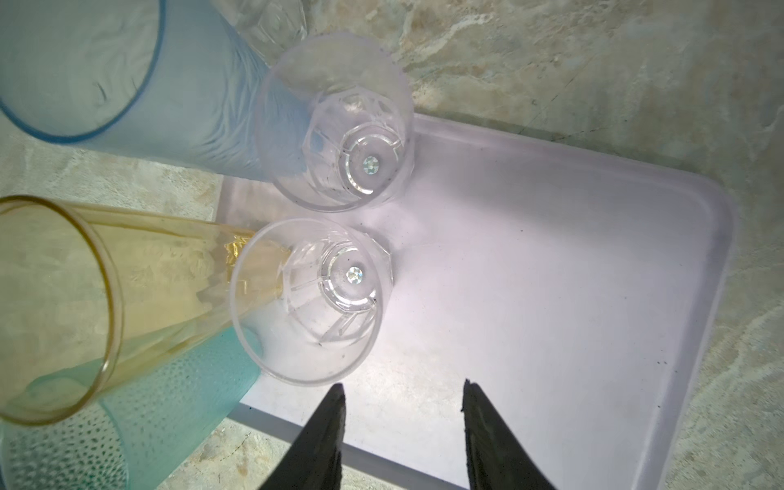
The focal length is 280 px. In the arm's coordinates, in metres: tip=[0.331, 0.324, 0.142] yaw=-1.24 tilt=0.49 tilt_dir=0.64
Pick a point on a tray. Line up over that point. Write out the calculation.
Tray: pixel (562, 250)
Spot straight below the gripper: (424, 307)
Offset right in the image ~ 0.103 m
Offset up in the image ~ 0.044 m
Image right, in the arm's axes = (cos(yaw), sin(yaw)) = (cos(-1.24), sin(-1.24)) = (0.325, -0.946)
Image up, in the arm's axes = (-sin(yaw), cos(yaw)) = (0.946, 0.325)
Move = offset right * image right + offset up * image up = 0.103 * (0.325, -0.946) + 0.044 * (0.946, 0.325) = (0.075, -0.083) m
New position = tip + move = (0.331, 0.324) + (0.075, -0.083) = (0.406, 0.241) m
Distance to move = sqrt(0.075**2 + (-0.083)**2) = 0.112 m
Lined up before the move (within 0.02 m)? 0.112 >= 0.02, so no
